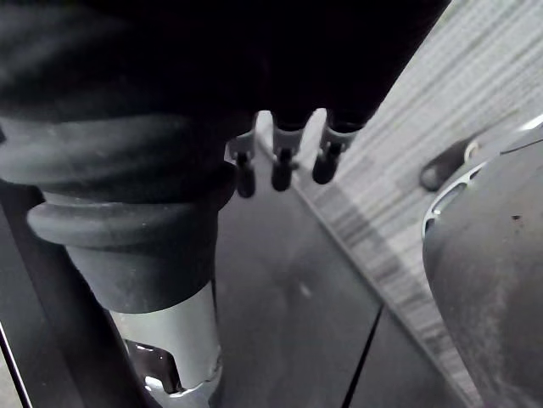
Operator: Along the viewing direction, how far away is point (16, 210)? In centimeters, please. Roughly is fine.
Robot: about 13 cm
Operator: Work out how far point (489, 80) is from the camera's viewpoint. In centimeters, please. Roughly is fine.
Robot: about 44 cm
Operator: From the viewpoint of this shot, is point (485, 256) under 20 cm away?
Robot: yes
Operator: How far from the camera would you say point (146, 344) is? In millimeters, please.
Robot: about 67 mm
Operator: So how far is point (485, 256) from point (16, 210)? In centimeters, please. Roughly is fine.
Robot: about 23 cm
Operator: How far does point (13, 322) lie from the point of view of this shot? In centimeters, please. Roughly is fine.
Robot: about 10 cm
